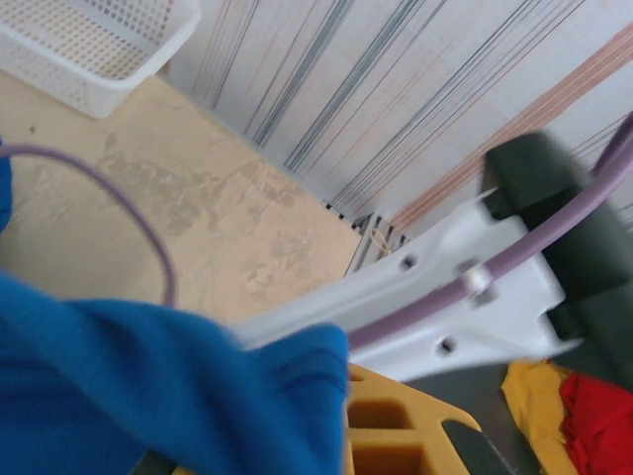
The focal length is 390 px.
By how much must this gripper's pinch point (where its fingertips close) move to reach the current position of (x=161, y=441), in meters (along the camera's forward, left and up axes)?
(-0.035, 0.024, 0.002)

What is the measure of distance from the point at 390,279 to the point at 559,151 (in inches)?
3.13

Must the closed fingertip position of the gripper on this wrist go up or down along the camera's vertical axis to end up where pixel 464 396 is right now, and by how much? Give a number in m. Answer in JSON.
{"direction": "down", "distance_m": 0.226}

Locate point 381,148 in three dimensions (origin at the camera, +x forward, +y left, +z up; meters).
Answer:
(0.639, -0.114, 0.143)

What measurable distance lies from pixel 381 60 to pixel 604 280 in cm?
49.9

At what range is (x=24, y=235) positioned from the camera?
41.4cm

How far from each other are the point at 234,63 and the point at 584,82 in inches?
19.89

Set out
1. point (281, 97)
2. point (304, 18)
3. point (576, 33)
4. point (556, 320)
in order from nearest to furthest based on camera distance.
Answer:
point (556, 320)
point (576, 33)
point (304, 18)
point (281, 97)

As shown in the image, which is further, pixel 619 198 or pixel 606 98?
pixel 619 198

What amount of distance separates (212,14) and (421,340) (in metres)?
0.628

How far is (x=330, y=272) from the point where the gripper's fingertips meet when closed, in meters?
0.514

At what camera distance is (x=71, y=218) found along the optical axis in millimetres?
448

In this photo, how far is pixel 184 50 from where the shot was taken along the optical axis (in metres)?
0.658

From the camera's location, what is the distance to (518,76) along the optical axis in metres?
0.498

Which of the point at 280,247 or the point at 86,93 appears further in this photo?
the point at 280,247

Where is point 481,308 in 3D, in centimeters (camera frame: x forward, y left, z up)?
(14.0, -6.2, -2.7)

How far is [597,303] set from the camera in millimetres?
126

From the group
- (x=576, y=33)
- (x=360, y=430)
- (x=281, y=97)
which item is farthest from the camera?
(x=281, y=97)

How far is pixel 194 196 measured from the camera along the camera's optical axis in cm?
54.9

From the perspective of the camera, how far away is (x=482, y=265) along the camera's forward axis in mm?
140

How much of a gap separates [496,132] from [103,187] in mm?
540

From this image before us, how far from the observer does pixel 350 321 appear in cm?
15.6

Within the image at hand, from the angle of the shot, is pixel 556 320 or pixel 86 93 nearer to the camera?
pixel 556 320

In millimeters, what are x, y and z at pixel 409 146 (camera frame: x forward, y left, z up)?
(618, -156, 141)

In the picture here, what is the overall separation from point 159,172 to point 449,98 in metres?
0.424

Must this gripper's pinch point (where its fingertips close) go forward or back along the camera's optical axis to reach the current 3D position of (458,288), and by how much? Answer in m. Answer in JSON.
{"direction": "forward", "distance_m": 0.045}

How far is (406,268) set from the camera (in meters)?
0.159
